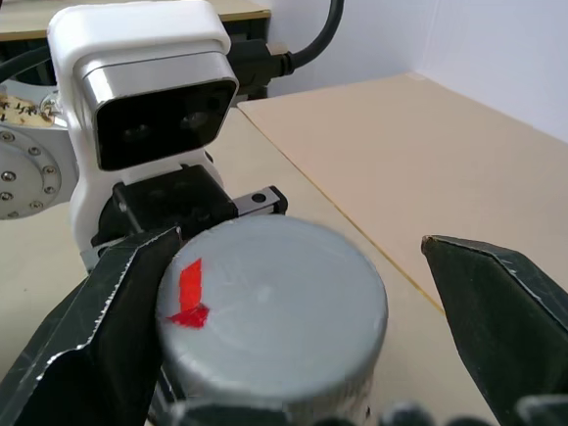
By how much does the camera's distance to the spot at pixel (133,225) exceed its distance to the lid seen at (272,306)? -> 5.3 cm
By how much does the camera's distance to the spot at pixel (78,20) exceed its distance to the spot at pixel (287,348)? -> 2.9 cm
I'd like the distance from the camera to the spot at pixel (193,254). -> 8.8 cm
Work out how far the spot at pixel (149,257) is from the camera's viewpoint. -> 7.5 cm
